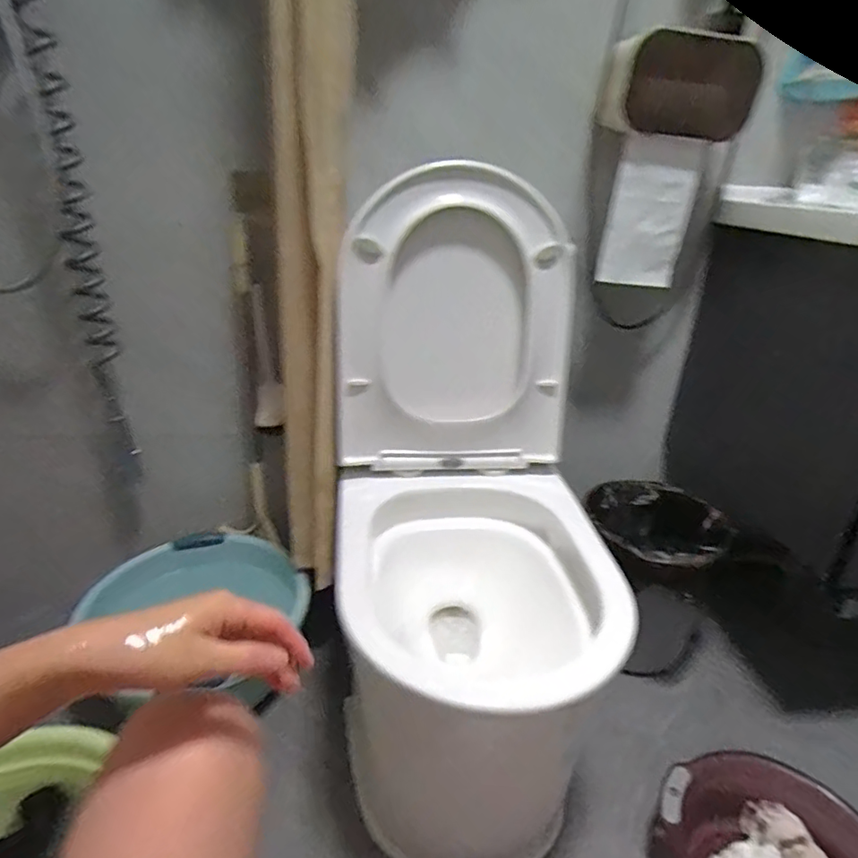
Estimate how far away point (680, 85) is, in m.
0.779
